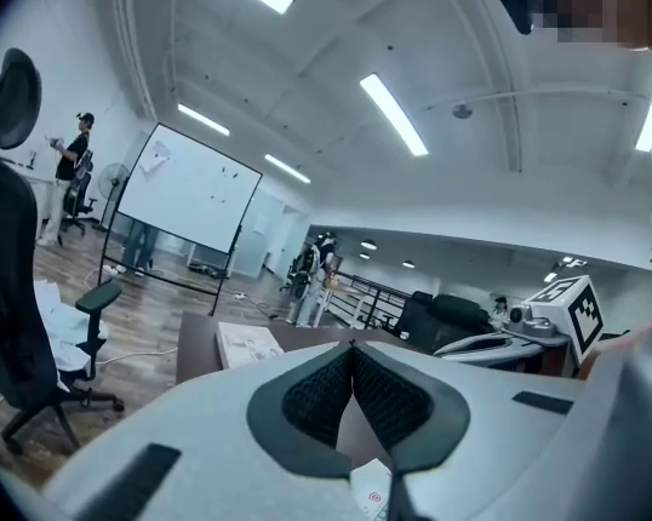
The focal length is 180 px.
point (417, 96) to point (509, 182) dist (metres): 1.91
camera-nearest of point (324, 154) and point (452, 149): point (452, 149)
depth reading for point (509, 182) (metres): 1.85
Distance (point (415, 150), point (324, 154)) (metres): 2.85
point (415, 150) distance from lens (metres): 1.99
